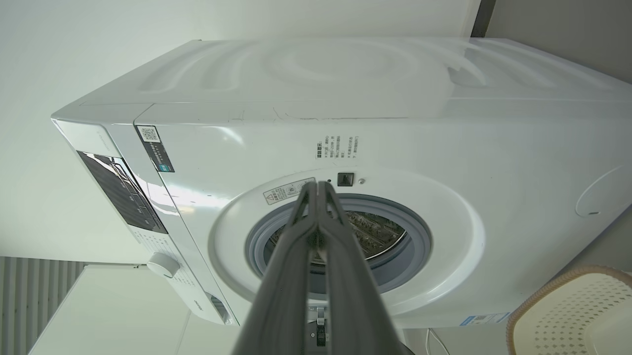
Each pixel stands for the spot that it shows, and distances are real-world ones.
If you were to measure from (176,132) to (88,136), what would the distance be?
0.113 metres

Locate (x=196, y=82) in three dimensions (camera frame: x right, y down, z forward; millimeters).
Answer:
(-179, -142, 367)

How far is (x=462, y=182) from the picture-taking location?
31.9cm

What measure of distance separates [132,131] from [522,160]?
18.55 inches

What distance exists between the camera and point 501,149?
28.8cm

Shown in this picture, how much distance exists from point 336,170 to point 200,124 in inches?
6.85

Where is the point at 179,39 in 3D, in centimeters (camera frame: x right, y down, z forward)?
(-42.2, -42.5, 74.6)

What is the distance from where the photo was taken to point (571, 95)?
323 millimetres

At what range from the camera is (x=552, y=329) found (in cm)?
43.6

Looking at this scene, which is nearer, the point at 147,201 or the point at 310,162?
the point at 310,162

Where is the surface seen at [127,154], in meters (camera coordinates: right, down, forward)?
(-0.229, -0.026, 0.293)

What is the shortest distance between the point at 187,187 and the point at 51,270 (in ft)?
5.445

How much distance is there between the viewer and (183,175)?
311 millimetres

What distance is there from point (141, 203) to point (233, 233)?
0.466 ft

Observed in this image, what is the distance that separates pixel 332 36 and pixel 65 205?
136.3 cm

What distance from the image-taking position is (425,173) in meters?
0.308

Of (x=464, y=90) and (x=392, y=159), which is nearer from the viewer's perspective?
(x=392, y=159)

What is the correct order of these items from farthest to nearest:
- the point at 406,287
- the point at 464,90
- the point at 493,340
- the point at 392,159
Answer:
the point at 493,340, the point at 406,287, the point at 464,90, the point at 392,159

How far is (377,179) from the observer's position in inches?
13.28

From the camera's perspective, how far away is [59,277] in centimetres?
126.8

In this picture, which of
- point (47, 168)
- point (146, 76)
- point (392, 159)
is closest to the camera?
point (392, 159)

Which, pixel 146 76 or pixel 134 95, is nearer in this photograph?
pixel 134 95

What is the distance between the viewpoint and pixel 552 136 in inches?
10.94
